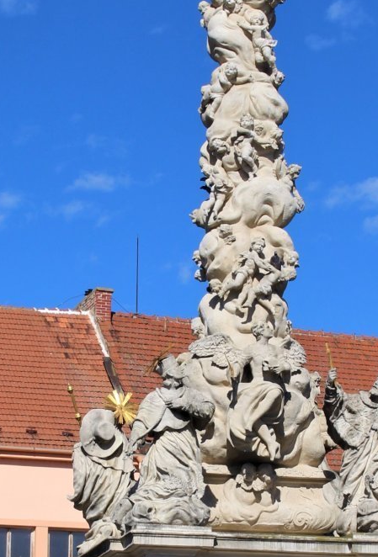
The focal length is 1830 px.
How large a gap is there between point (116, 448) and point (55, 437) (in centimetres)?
2548

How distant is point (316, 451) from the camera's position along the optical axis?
56.6ft

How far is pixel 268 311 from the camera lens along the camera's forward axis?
17712 millimetres

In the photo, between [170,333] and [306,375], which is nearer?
[306,375]

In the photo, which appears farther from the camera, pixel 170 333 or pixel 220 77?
pixel 170 333

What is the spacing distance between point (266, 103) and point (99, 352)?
1084 inches

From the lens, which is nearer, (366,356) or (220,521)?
(220,521)

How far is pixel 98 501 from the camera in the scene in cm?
1749

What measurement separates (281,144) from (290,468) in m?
3.38

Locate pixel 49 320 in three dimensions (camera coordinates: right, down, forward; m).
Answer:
(-3.54, 1.08, 46.45)

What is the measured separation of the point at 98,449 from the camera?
17509 mm

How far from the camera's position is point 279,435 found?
56.0ft

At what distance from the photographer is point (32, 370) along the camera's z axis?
44.4 meters

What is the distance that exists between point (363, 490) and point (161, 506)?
2.04 meters

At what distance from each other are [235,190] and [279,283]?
106 cm

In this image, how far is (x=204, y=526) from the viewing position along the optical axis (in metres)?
16.2

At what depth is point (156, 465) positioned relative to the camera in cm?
1638

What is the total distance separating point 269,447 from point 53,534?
2644 cm

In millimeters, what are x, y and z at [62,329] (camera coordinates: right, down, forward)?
(-3181, 1285, 46147)

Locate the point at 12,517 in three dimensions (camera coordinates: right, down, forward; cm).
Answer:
(-410, 554, 4217)

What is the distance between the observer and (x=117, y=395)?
1812 centimetres
